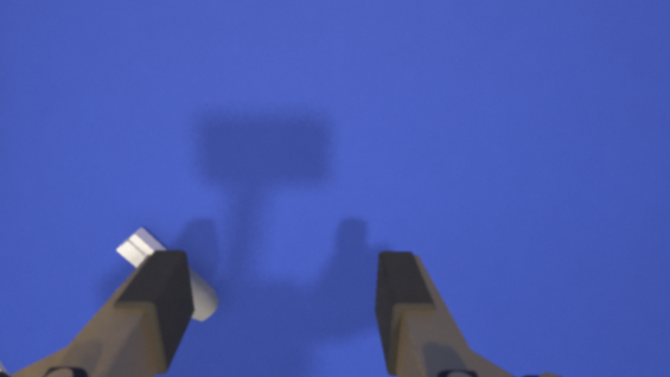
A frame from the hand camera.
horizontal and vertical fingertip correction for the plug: Left by 4.2 cm, then down by 3.7 cm
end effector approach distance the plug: 4.9 cm
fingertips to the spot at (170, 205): 7.9 cm
